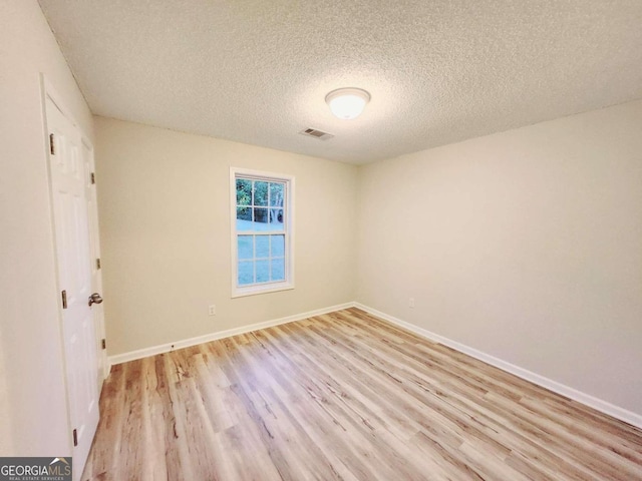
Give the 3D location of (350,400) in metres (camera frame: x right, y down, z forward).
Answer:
(0.25, 1.33, 2.08)

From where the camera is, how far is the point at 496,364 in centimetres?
262

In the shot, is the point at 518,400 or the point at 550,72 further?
the point at 518,400

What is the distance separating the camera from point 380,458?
1561 mm

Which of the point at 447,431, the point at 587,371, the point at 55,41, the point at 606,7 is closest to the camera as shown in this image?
the point at 606,7

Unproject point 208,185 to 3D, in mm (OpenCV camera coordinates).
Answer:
(-1320, -639, 2936)

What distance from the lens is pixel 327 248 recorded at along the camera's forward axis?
4.04 meters

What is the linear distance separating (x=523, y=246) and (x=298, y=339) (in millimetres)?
2640

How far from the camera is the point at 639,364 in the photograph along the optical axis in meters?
1.88

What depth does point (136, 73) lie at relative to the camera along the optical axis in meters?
1.67

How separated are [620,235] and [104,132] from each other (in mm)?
4501

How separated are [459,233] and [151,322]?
3572 mm

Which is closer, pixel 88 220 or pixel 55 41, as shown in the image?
pixel 55 41

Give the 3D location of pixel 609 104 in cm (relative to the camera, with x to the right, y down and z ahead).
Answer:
(223, -105, 194)

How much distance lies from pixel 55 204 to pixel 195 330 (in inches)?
84.3

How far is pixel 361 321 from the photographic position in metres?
3.77

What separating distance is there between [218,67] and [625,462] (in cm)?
355

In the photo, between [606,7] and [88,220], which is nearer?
[606,7]

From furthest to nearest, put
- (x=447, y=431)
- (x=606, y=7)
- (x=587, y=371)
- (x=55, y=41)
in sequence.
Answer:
1. (x=587, y=371)
2. (x=447, y=431)
3. (x=55, y=41)
4. (x=606, y=7)

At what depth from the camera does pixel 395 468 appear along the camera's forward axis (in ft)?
4.91

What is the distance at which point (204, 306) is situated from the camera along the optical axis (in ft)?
9.85

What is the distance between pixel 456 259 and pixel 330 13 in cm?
270

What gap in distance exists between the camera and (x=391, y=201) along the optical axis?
3719mm
